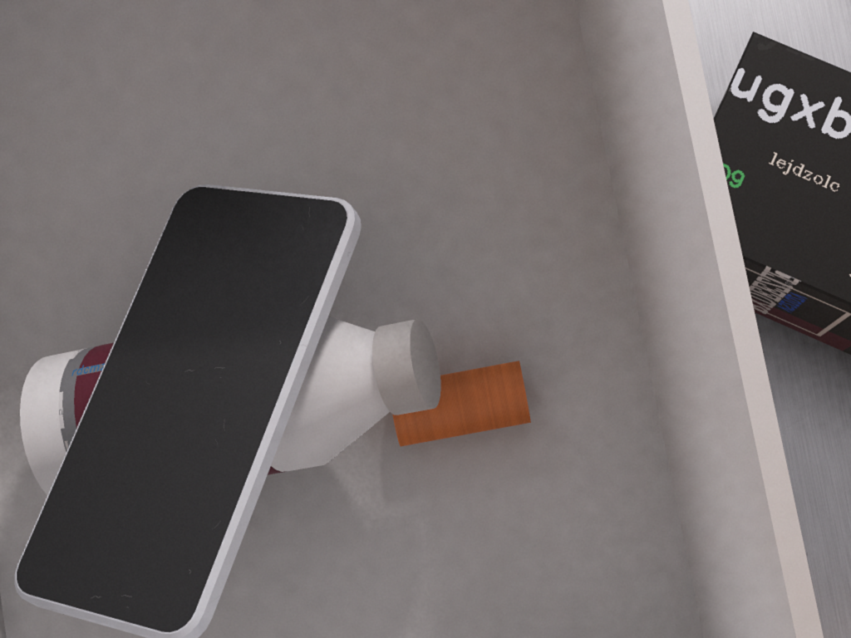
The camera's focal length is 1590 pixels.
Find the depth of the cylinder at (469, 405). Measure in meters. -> 0.560 meters
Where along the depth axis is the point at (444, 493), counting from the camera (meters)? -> 0.578 meters
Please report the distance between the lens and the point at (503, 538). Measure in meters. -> 0.575 meters
